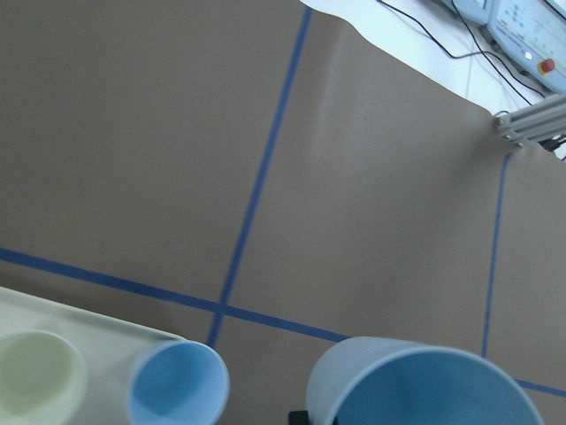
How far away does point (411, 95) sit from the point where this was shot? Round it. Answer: 0.59m
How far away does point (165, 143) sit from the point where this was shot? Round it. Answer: 0.42m
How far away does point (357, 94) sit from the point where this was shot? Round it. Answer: 0.55m
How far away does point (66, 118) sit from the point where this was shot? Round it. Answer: 0.38m
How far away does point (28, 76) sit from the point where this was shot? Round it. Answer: 0.38m
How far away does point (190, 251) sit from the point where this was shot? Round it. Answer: 0.42m
